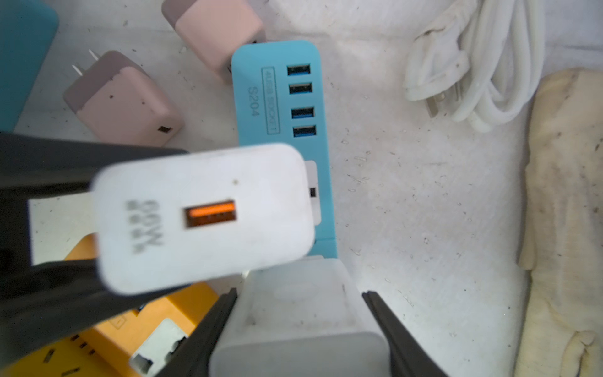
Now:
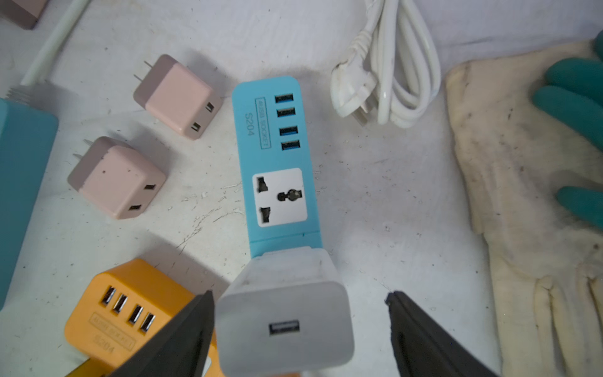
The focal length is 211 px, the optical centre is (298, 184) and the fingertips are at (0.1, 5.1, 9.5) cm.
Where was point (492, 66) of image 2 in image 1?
[599, 82]
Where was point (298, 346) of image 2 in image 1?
out of view
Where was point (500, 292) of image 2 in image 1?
[533, 336]
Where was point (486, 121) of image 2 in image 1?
[572, 146]
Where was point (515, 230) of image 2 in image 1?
[570, 275]
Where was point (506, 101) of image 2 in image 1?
[600, 128]
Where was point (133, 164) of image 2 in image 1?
[149, 95]
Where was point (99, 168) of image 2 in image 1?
[105, 90]
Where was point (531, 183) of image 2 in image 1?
[600, 228]
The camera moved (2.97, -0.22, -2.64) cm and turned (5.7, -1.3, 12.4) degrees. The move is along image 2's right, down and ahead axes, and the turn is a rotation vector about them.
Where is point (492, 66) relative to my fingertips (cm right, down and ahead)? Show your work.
In image 1: (599, 82)
Lens distortion: small
Without the rotation = (599, 82) rotated by (-5.7, 1.3, -12.4) degrees = (570, 44)
Disparity in x = 570 - 492 = 78 px
Pixels from centre = 570 - 298 = 272 px
Depth = (focal length × move right - pixels from centre × move ahead) / disparity = (211 × 2.97 - 272 × (-2.64)) / 78 = (626.67 - (-718.08)) / 78 = 1344.75 / 78 = 17.2 cm
Right of the camera ≈ 15.9 cm
Down from the camera ≈ -9.0 cm
From the fingertips = (right, down, depth) - fingertips = (15.9, -9.0, 17.2) - (0.1, 5.1, 9.5) = (15.8, -14.1, 7.7) cm
Is that point where the fingertips would close? no
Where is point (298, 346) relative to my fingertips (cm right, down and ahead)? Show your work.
In image 1: out of view, so can't triangulate
Estimated depth ≈ 8.5 cm
Right of the camera ≈ 0.0 cm
Down from the camera ≈ 6.1 cm
From the fingertips = (right, down, depth) - fingertips = (0.0, 6.1, 8.5) - (0.1, 5.1, 9.5) = (-0.1, 1.0, -1.0) cm
Is that point where the fingertips would close? yes
